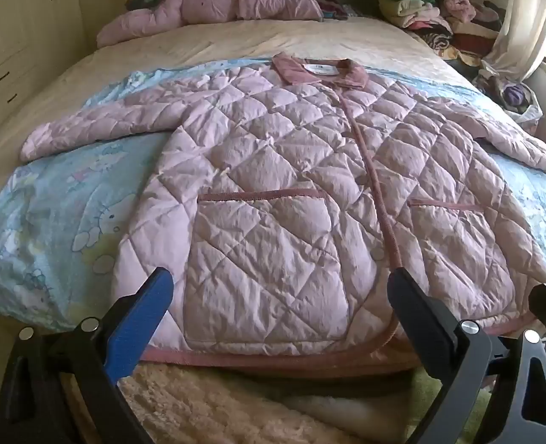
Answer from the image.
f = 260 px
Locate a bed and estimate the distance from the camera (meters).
(79,69), 0.848 metres

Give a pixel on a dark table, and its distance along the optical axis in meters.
Dark table not visible.

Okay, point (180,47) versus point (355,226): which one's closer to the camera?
Point (355,226).

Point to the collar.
(317,71)

